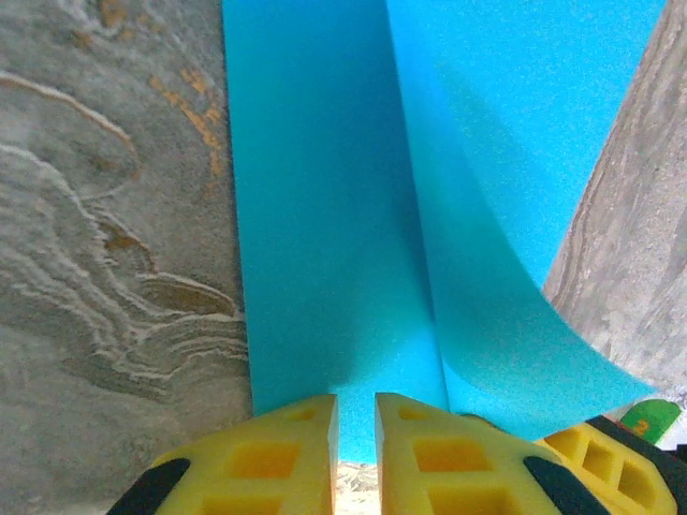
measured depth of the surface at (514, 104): 0.085m
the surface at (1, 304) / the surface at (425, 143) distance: 0.067m
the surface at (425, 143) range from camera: 0.076m
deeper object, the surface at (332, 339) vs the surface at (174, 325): the surface at (332, 339)
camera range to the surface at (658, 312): 0.272m
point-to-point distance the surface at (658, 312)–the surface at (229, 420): 0.295m
